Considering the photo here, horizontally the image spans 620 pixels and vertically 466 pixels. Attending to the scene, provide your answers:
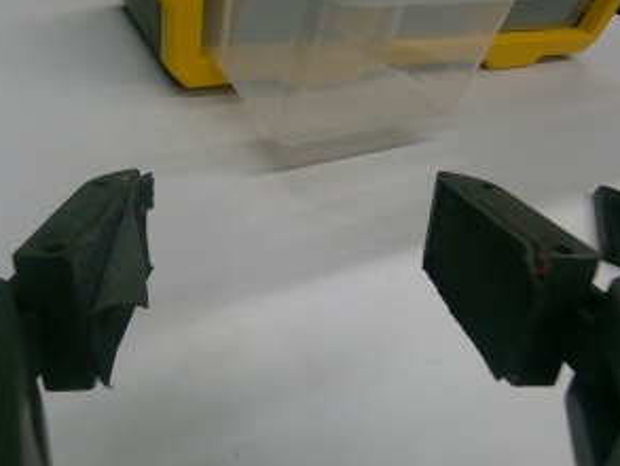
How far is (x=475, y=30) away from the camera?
0.222 meters

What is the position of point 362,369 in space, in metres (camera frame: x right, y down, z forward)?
(0.018, 0.047, 0.162)

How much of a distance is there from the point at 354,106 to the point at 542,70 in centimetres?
27.8

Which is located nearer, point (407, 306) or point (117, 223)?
point (117, 223)

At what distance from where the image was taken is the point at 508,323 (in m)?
0.086

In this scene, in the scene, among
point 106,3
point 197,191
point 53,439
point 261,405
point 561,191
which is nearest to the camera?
point 53,439

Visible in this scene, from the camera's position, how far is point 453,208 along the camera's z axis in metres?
0.102

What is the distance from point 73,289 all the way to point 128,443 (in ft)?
0.247

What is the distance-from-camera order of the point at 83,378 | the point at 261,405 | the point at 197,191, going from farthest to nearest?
the point at 197,191 > the point at 261,405 > the point at 83,378

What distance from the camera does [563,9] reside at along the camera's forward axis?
40.3cm

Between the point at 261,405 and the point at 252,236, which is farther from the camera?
the point at 252,236

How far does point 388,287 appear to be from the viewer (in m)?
0.193

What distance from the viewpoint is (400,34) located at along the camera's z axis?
19.9cm

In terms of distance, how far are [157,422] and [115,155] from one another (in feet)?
0.439

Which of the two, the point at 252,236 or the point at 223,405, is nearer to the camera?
the point at 223,405

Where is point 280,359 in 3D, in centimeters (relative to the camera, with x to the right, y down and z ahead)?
(-1.1, 4.3, 15.7)

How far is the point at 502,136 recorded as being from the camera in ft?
1.023

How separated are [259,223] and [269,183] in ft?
0.099

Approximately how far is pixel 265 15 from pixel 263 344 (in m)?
0.136

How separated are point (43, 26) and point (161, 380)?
0.899ft

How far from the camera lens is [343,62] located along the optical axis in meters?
0.193

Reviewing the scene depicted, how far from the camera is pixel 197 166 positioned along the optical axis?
0.221 meters

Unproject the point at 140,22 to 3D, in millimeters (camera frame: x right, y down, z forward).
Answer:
(-106, -132, 277)
